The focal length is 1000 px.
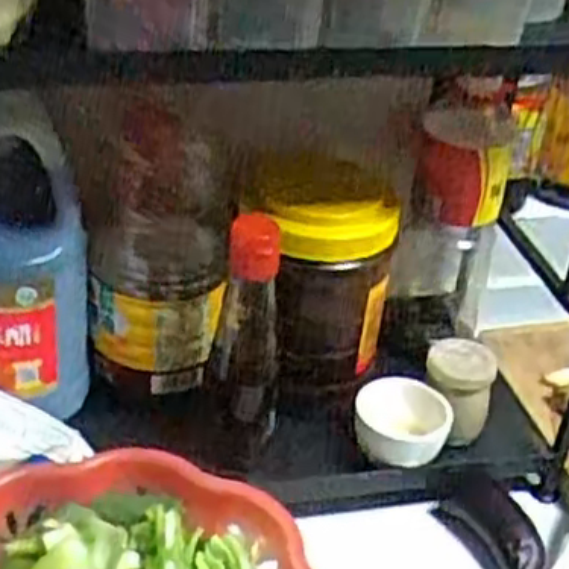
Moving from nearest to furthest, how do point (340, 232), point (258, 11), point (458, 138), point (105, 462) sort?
point (258, 11)
point (105, 462)
point (340, 232)
point (458, 138)

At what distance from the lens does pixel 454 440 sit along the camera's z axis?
0.76m

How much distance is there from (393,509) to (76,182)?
349 mm

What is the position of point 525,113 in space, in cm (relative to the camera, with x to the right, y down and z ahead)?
(20.1, -14.2, 84.7)

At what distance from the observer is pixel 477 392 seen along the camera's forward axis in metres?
0.77

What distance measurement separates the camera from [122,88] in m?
0.61

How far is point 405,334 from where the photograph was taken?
928 mm

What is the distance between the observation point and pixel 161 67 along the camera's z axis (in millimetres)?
609

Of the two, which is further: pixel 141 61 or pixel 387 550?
pixel 387 550

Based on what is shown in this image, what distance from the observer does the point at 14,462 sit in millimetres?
626

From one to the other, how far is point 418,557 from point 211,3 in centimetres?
44.6

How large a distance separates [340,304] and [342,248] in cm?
5.6

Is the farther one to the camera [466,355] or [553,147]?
[553,147]

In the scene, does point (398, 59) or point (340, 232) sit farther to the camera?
point (340, 232)

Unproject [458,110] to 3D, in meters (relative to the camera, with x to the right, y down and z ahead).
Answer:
(0.134, -0.134, 0.781)

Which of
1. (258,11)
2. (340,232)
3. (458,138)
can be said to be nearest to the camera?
(258,11)

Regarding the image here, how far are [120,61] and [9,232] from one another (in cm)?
16.0

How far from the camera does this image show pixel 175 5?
560 mm

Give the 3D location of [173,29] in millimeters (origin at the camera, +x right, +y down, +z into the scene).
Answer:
(-63, -145, 573)

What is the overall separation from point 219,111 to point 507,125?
0.988ft

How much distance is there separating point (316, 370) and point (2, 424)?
0.882ft

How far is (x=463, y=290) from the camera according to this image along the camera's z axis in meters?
0.89

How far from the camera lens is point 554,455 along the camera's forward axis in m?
0.80
